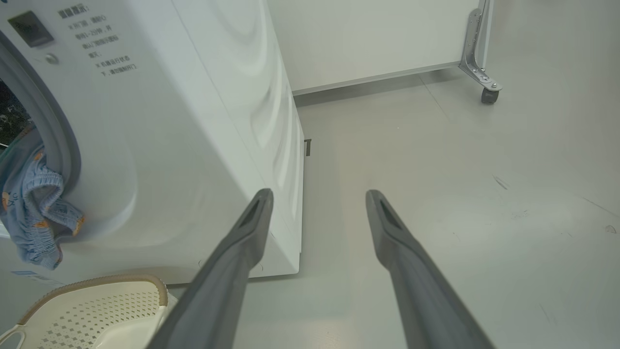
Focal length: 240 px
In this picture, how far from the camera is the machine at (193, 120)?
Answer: The depth is 7.7 inches.
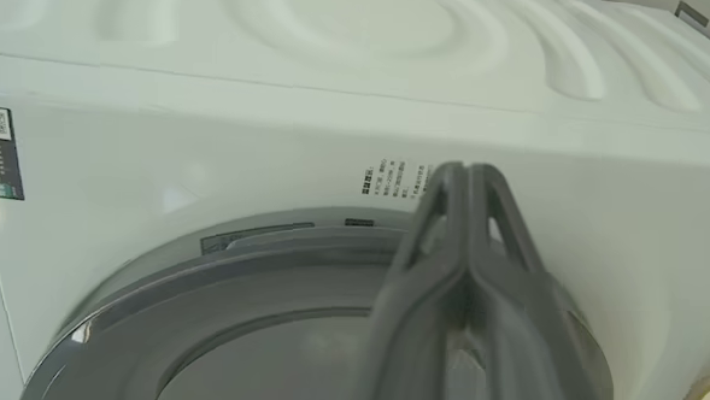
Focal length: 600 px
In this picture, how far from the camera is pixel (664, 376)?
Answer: The depth is 20.6 inches.
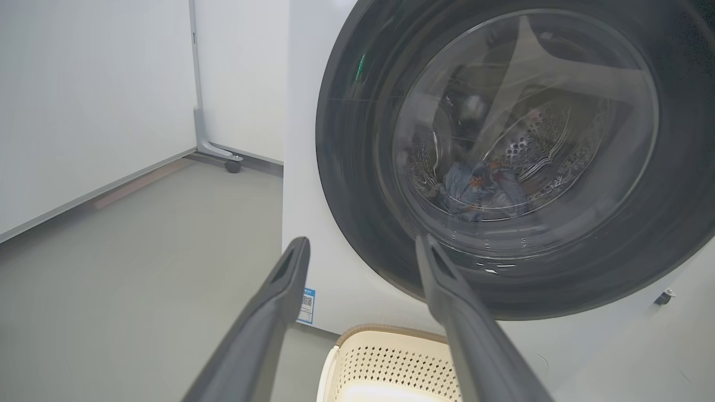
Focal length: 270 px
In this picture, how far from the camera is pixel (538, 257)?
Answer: The depth is 14.0 inches.
